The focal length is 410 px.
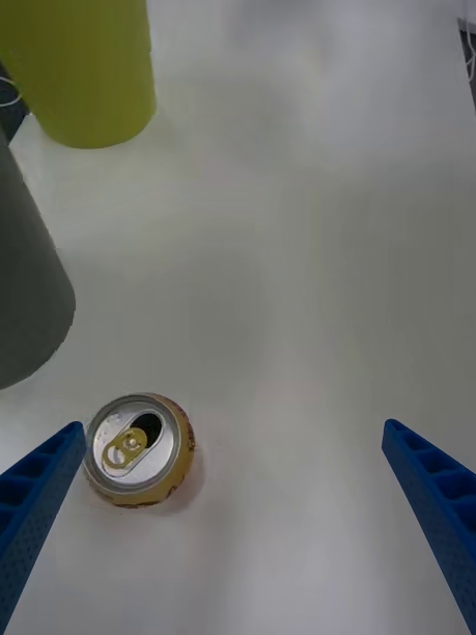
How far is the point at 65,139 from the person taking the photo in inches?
20.00

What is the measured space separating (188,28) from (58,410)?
630mm

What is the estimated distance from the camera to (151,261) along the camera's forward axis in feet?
1.419

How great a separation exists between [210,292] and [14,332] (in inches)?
7.13

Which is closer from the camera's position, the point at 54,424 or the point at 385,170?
the point at 54,424

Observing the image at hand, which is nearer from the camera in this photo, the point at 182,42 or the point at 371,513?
the point at 371,513

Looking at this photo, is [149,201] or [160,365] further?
[149,201]

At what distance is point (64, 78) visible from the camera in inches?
16.82

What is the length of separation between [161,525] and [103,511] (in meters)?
0.048

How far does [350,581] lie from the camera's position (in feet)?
0.981

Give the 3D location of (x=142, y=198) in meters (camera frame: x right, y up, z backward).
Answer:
(-0.112, 0.139, -0.476)

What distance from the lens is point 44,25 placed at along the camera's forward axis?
1.219ft

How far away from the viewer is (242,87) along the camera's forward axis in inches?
22.80

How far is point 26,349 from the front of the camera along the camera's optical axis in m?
0.341

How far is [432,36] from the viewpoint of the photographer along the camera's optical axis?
0.652m

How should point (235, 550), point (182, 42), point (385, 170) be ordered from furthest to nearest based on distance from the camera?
1. point (182, 42)
2. point (385, 170)
3. point (235, 550)

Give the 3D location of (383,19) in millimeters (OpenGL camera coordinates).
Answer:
(243, 499, -674)

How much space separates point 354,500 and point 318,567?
56mm

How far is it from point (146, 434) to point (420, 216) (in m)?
0.401

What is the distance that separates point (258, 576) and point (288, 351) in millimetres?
184

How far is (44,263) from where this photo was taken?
1.050 ft

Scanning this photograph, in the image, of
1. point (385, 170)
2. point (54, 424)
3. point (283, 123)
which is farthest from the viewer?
point (283, 123)

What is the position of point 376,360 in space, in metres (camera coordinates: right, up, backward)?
(0.131, -0.040, -0.383)
